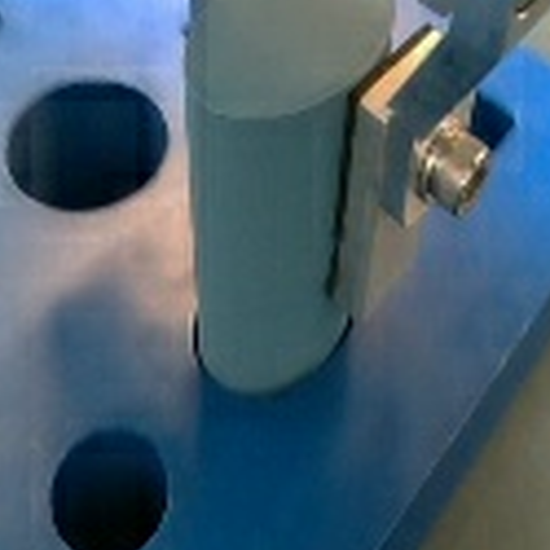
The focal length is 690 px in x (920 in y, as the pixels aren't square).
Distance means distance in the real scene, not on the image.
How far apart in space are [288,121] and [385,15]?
0.092 ft

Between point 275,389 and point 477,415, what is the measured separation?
0.05 metres

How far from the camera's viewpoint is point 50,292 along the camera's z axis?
0.520ft

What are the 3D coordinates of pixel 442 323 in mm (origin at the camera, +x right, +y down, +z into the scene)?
(39, 9, 163)

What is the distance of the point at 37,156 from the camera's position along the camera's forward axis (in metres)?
0.20

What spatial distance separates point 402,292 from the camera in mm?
167

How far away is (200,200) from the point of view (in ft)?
0.41

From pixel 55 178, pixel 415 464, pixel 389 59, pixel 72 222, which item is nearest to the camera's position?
pixel 389 59

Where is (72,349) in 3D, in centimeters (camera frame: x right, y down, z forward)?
(-4.4, 1.2, 15.1)

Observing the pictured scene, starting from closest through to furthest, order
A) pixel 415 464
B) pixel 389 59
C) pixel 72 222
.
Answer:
pixel 389 59 < pixel 415 464 < pixel 72 222

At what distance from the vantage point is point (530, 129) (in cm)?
20.6

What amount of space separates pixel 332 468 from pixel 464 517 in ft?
0.23

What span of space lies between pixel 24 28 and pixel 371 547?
15.9 cm

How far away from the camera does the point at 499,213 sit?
0.608 feet

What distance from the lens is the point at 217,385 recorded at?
0.15 m

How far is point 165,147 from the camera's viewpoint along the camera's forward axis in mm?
197

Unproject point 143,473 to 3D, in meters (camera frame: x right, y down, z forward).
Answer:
(-0.028, 0.032, 0.144)

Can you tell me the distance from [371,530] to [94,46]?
0.14 meters

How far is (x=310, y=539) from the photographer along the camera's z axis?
131 mm

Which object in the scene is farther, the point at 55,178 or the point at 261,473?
the point at 55,178

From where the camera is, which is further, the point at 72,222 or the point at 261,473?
the point at 72,222

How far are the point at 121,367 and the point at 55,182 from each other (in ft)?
0.26

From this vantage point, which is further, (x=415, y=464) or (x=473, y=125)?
(x=473, y=125)
